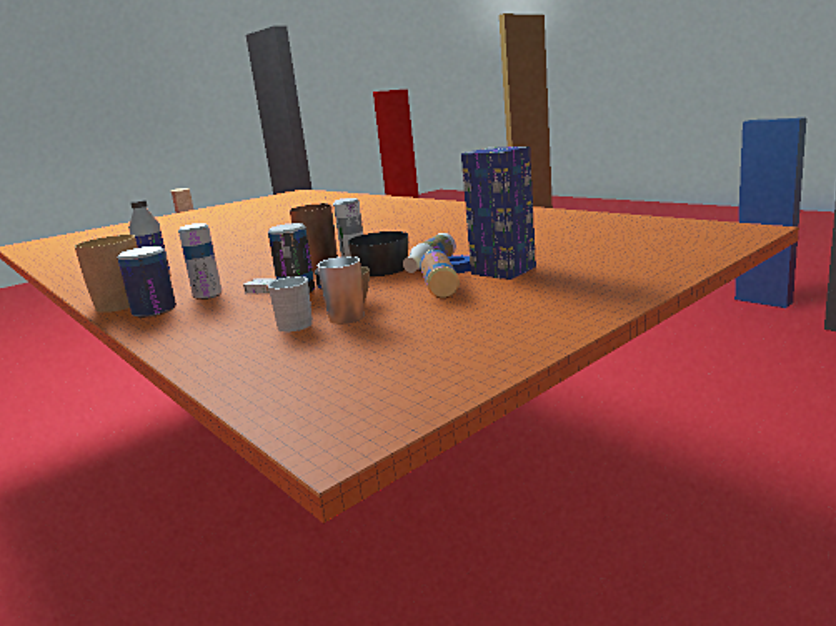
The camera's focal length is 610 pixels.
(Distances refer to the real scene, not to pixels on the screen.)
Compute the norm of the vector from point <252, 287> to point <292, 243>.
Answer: 13.8 cm
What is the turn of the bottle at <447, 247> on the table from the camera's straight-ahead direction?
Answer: 30 degrees
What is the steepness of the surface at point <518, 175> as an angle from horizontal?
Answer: 90 degrees
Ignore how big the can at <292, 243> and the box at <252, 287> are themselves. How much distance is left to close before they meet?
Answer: 2.2 cm
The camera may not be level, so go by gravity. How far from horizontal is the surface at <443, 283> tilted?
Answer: 90 degrees
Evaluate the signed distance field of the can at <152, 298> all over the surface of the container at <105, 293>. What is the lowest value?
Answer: 2.7 cm
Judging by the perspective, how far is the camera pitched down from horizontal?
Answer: 19 degrees
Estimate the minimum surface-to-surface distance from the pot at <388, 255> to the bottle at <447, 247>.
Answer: 1.2 cm
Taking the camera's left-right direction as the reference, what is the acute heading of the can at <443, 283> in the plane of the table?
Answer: 85 degrees
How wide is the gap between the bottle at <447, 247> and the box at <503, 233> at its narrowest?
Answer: 7.8 cm
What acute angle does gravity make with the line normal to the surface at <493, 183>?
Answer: 90 degrees
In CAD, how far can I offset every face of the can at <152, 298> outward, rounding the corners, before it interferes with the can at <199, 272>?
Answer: 3.4 cm
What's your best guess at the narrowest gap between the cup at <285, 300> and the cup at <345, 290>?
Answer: 1.9 cm
